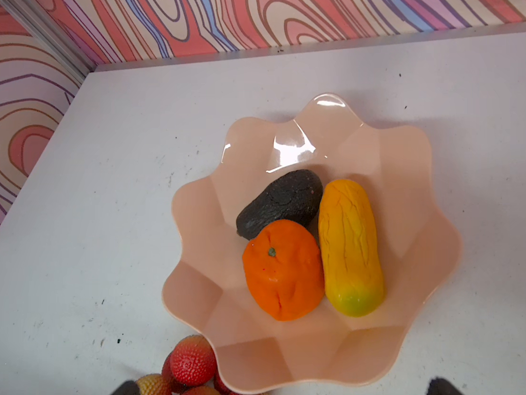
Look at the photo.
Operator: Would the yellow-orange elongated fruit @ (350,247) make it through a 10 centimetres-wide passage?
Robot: Yes
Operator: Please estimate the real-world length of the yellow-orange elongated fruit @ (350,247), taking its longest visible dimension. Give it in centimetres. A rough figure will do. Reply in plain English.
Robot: A ruler laid along the yellow-orange elongated fruit @ (350,247) would read about 11 centimetres.
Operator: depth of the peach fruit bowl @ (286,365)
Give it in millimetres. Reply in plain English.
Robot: Relative to the camera, the peach fruit bowl @ (286,365) sits at a depth of 247 millimetres.
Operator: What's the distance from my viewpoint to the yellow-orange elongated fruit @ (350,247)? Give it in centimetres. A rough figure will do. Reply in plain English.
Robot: From the viewpoint of this photo, the yellow-orange elongated fruit @ (350,247) is 26 centimetres away.
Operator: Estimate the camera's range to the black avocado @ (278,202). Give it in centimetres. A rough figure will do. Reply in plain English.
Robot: From the lens, the black avocado @ (278,202) is about 30 centimetres away.
